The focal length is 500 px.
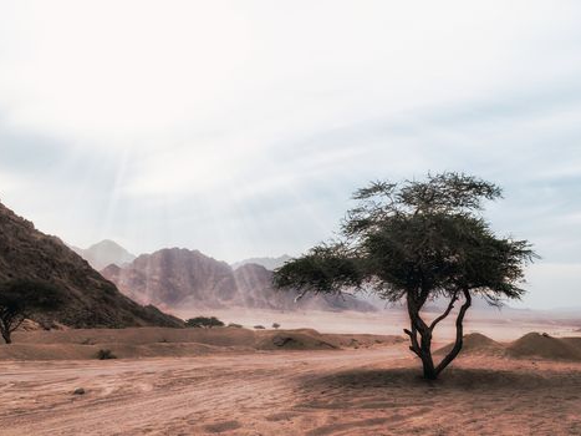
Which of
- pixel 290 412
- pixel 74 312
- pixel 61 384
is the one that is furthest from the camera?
pixel 74 312

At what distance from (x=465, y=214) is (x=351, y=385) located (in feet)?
24.3

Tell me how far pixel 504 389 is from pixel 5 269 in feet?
194

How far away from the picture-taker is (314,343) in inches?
1662

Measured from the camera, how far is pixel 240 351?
3609cm

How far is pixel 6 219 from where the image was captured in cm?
6738

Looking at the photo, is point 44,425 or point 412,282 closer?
point 44,425

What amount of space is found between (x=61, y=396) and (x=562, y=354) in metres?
23.7

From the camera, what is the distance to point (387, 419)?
443 inches

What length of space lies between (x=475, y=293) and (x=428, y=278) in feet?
7.78

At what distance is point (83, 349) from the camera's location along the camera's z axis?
29798 millimetres

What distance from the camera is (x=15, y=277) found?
2303 inches

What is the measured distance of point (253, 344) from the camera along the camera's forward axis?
41624 millimetres

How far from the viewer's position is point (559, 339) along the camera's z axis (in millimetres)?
27684

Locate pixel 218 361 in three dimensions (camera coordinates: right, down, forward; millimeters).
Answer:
(-3942, 7863, 27343)

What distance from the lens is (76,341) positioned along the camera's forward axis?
40126 millimetres

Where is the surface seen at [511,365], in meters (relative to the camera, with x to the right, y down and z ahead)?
(9.80, 6.52, 22.11)

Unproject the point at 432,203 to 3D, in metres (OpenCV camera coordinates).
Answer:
(5.30, -0.53, 18.69)

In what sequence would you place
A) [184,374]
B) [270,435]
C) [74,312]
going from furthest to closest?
1. [74,312]
2. [184,374]
3. [270,435]

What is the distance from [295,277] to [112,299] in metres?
54.0

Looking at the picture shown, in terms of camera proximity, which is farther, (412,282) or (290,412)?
(412,282)

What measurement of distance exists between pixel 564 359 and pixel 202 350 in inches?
869

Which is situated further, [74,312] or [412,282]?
[74,312]
